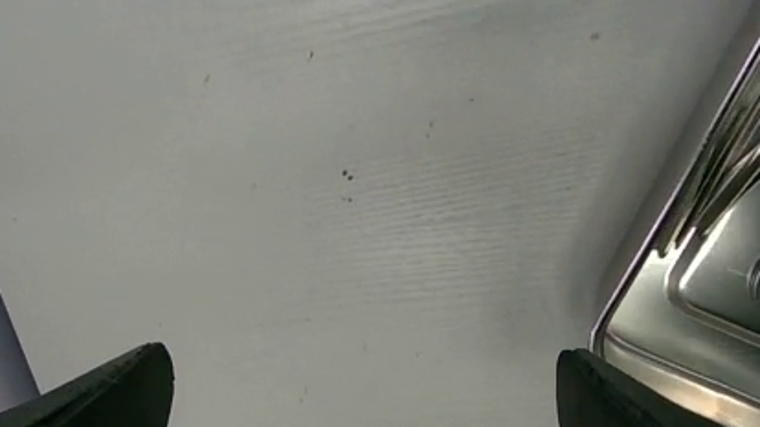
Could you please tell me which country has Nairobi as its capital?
Kenya

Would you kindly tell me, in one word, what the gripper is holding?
Nothing

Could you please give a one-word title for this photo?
Tabletop

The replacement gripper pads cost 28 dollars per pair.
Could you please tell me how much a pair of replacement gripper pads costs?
28 dollars

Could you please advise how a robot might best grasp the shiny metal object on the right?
Grip its rim gently

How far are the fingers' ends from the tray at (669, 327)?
205 millimeters

